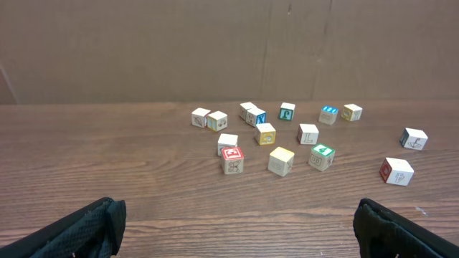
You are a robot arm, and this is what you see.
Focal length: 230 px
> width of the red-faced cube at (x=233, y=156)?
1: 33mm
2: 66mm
1: 33mm
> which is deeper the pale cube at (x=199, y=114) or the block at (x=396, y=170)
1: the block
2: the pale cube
2: the pale cube
